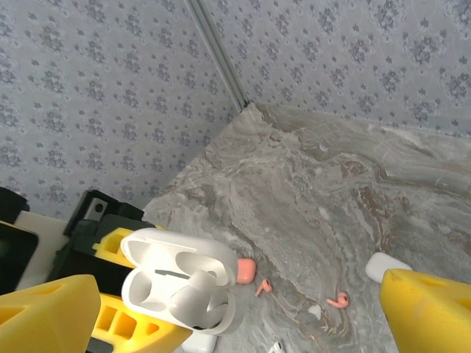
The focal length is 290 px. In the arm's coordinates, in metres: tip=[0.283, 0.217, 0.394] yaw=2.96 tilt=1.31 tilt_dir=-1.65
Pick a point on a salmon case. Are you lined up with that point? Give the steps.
Salmon case: at (246, 270)
Spot straight below the gripper: below the image
Error right in the image ≈ -0.127 m
Error up in the image ≈ 0.219 m
Image right, in the arm's axes = (cos(yaw), sin(yaw)) = (cos(2.96), sin(2.96)) = (-0.984, 0.181)
Image up, in the arm's axes = (-sin(yaw), cos(yaw)) = (-0.181, -0.984)
Move = error right × image right + error up × image up = -0.127 × (-0.984, 0.181) + 0.219 × (-0.181, -0.984) = (0.085, -0.238) m
Goal = tip + move = (0.283, 0.217) + (0.085, -0.238) = (0.368, -0.021) m
Distance to move = √(0.085² + (-0.238)²) = 0.253 m
Lined up (within 0.02 m)? 0.253 ≥ 0.02, so no
